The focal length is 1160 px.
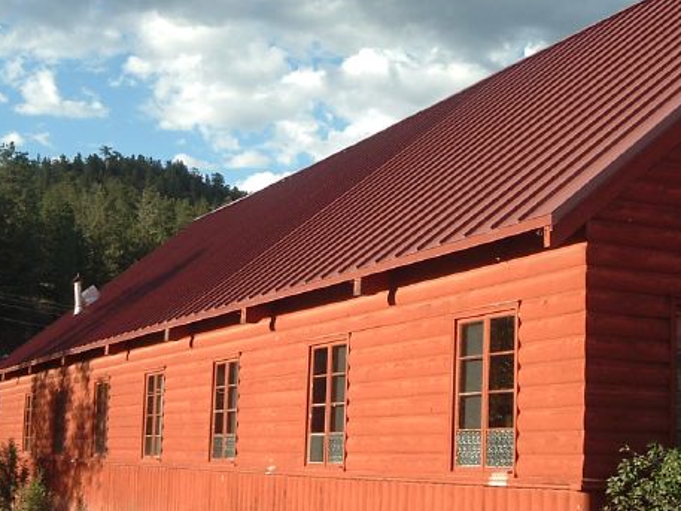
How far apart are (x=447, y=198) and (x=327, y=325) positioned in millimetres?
2272

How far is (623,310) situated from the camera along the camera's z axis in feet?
32.1

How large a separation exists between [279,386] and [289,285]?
5.41 ft

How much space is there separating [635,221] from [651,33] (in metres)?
5.00

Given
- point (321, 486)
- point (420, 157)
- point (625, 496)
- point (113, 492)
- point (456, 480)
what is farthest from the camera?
point (113, 492)

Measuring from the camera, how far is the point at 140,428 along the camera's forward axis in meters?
20.5

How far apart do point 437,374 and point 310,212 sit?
26.5 ft

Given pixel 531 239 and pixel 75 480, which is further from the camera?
pixel 75 480

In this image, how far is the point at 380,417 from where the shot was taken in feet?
41.1

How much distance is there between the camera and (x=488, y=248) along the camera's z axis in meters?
11.0

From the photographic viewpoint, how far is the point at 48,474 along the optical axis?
2582cm

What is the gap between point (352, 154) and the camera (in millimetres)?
24073

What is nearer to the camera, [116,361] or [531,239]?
[531,239]

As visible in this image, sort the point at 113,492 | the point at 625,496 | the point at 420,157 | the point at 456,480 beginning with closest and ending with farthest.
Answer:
the point at 625,496 → the point at 456,480 → the point at 420,157 → the point at 113,492

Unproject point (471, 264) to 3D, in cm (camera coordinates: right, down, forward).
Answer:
(128, 9, 1126)

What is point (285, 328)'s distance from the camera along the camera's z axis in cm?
1507

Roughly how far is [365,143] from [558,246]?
1427 cm

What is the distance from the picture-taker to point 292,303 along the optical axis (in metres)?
14.9

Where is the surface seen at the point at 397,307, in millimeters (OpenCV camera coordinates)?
(613, 564, 12510)

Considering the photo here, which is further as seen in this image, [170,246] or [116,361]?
[170,246]

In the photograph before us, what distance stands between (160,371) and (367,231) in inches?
276

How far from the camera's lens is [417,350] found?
1200 centimetres

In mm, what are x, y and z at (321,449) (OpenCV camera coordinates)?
(-233, 2332, 13932)
